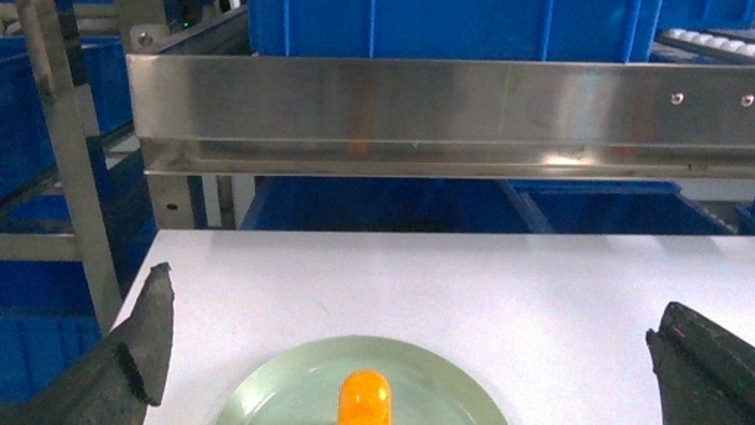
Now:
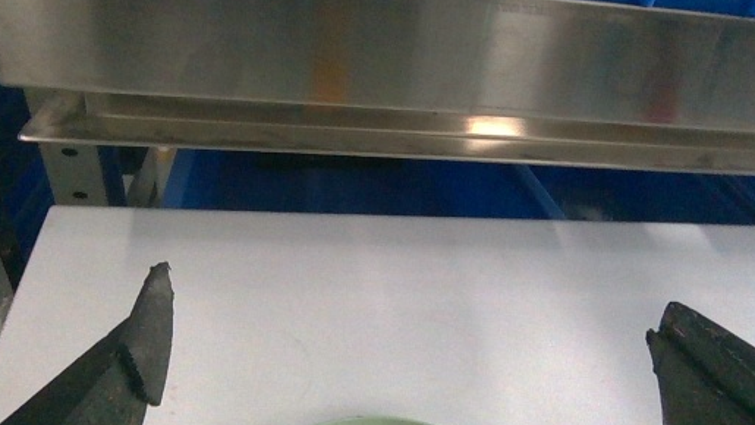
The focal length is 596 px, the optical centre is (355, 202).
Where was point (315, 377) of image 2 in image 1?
[331, 324]
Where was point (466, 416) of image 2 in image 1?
[438, 349]
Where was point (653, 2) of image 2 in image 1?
[545, 58]
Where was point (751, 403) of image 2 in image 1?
on the gripper
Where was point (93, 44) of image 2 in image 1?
[190, 110]
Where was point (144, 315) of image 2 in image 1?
on the gripper
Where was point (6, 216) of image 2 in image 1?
[126, 259]
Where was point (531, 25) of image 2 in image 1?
[463, 78]
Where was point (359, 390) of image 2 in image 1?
[362, 333]
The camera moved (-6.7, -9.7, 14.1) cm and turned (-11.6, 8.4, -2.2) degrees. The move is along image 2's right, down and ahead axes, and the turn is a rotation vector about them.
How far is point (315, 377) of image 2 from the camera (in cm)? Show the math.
In image 1: (331, 324)
Lens distortion: small
With the camera's turn undone = (331, 324) rotated by (11.6, -8.4, 2.2) degrees = (241, 200)
Parallax in y = 200 - 377 = -177 px
Pixels from centre = 200 - 202 = -2 px
Depth = (focal length * move down - pixels from centre * move ahead) / parallax = (596 * (-9.7) - (-2) * 14.1) / (-177) = (-5781.2 - (-28.2)) / (-177) = -5753 / (-177) = 32.5 cm
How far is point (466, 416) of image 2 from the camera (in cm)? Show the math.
In image 1: (438, 349)
Lens distortion: small
With the camera's turn undone = (438, 349) rotated by (11.6, -8.4, 2.2) degrees = (346, 226)
Parallax in y = 226 - 416 = -190 px
Pixels from centre = 226 - 202 = 24 px
Depth = (focal length * move down - pixels from centre * move ahead) / parallax = (596 * (-9.7) - 24 * 14.1) / (-190) = (-5781.2 - 338.4) / (-190) = -6119.6 / (-190) = 32.2 cm
